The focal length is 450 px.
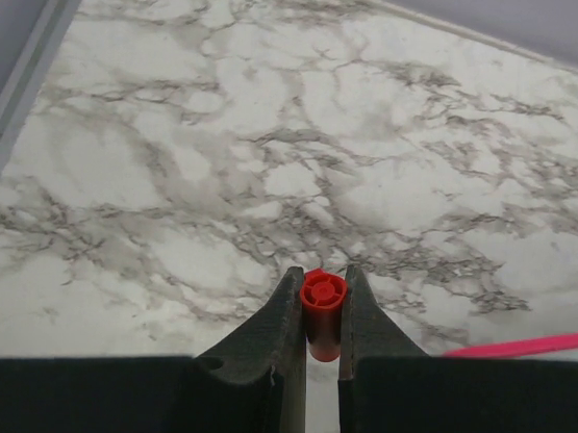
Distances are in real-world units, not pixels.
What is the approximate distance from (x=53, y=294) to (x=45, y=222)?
0.07m

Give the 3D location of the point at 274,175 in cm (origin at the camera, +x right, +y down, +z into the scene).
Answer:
(-1.3, -4.3, 47.8)

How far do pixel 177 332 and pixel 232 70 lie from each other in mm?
282

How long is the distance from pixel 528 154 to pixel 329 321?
0.51m

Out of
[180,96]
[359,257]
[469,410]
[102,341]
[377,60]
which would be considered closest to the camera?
[469,410]

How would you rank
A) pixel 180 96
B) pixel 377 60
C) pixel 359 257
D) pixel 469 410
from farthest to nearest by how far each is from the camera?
pixel 377 60 > pixel 180 96 > pixel 359 257 > pixel 469 410

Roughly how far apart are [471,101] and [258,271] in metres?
0.33

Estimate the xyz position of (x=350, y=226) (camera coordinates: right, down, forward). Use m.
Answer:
(0.066, 0.010, 0.469)

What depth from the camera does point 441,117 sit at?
51.5cm

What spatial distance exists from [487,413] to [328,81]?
515mm

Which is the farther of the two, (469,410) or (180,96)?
(180,96)

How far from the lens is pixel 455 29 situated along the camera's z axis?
55.4cm

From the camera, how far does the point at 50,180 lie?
0.46 meters

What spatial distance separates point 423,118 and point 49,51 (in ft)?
1.33

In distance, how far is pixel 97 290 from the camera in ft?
1.42

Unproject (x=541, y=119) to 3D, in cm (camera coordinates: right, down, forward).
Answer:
(31.6, -12.3, 52.8)

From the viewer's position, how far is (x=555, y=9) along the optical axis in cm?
50.3

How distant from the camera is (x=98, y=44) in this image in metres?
0.50

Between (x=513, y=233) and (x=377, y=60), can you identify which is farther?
(x=377, y=60)

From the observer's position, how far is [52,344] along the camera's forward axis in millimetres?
419

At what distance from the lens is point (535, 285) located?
18.36 inches

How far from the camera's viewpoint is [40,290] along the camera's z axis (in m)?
0.43
